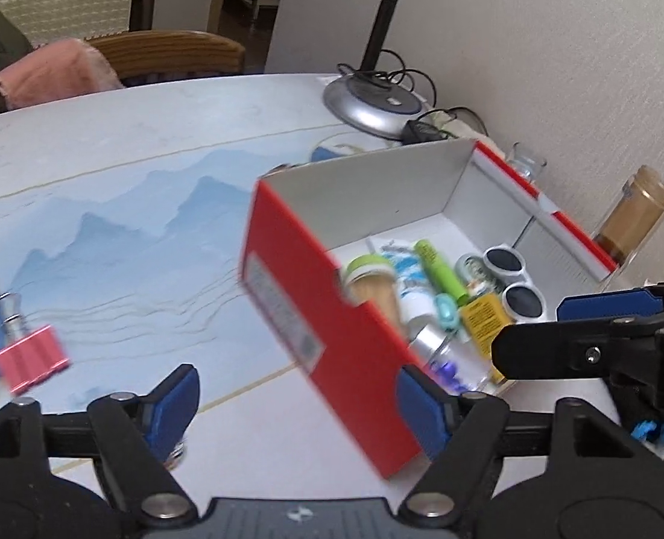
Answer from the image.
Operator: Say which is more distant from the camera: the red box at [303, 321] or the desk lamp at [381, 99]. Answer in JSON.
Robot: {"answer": "desk lamp"}
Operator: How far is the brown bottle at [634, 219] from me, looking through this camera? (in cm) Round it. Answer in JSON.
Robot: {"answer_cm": 44}
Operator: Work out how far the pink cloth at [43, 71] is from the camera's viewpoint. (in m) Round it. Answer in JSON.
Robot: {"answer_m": 0.52}
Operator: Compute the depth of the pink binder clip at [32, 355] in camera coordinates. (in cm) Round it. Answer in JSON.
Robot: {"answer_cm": 27}
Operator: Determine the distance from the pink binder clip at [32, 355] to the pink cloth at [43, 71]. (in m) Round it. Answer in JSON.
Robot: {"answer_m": 0.48}
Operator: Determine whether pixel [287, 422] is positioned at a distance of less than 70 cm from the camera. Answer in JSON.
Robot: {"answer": true}
